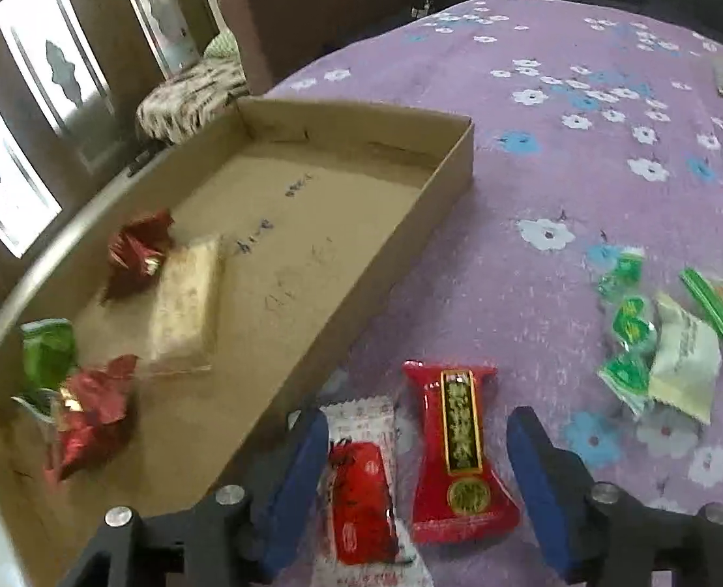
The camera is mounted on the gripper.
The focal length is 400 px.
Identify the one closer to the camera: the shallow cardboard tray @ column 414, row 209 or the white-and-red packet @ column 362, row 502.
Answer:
white-and-red packet
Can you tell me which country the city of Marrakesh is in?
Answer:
Morocco
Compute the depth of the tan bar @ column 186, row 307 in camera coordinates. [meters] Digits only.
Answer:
0.188
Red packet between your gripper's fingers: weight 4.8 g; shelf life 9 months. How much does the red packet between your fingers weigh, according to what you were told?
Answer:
The red packet weighs 4.8 g.
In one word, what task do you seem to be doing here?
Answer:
Sorting
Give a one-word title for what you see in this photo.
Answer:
Sweets
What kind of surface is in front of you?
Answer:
A purple flowered cloth
